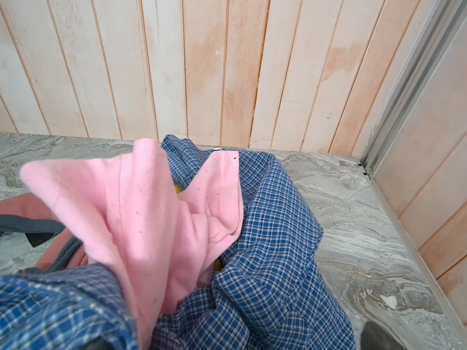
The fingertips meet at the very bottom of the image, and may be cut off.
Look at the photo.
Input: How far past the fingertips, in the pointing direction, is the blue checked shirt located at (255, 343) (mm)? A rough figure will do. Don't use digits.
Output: Sixty-two millimetres.
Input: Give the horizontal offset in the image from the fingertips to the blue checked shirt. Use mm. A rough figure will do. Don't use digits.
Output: Right: fourteen millimetres.
